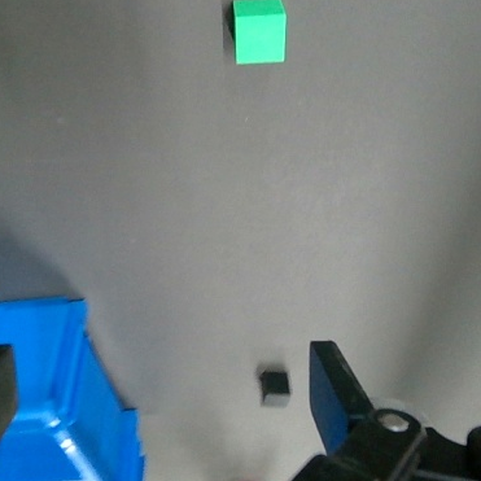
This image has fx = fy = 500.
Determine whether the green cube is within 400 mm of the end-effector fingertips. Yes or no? yes
